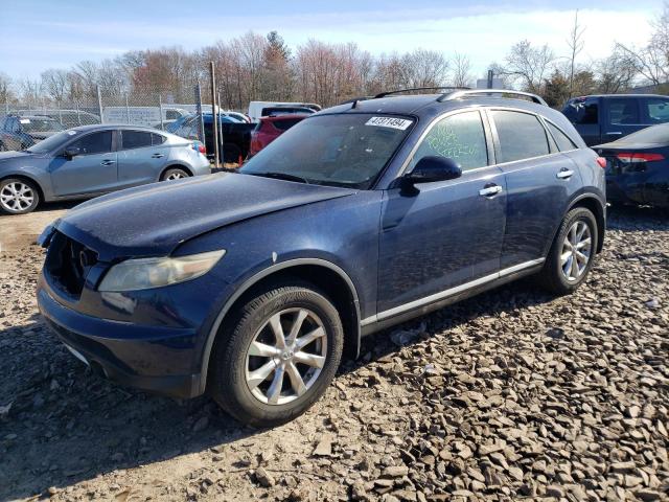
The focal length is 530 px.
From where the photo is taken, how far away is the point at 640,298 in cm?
468

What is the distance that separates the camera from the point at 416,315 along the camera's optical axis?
138 inches

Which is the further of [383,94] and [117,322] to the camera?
[383,94]

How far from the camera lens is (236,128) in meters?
16.7

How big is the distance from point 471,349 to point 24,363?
3052 millimetres

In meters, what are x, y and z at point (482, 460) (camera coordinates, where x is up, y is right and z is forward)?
(-1.02, 0.72, 2.61)

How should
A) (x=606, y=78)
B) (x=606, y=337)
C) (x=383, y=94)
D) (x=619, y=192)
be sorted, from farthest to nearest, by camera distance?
(x=606, y=78) > (x=619, y=192) > (x=383, y=94) > (x=606, y=337)

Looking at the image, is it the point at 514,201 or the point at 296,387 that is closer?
the point at 296,387

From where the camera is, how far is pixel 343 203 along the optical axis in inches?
122

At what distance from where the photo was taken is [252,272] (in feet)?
8.60

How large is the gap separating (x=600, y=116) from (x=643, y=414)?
31.7 feet

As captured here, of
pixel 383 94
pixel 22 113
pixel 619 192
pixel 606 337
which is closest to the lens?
pixel 606 337

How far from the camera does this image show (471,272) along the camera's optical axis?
3.83 meters

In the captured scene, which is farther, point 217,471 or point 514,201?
point 514,201

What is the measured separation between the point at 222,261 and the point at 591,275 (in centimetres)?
413

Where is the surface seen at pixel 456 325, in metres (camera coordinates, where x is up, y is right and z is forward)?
(-0.58, 0.95, 4.17)

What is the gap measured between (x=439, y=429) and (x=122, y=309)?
173 cm

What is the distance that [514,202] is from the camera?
4.00m

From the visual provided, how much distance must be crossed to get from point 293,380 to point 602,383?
1919 millimetres

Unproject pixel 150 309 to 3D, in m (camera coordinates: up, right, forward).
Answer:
(-0.27, -0.85, 2.47)

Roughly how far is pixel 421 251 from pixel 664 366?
1.77 m

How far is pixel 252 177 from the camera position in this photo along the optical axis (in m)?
3.78

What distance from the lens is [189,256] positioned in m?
2.54
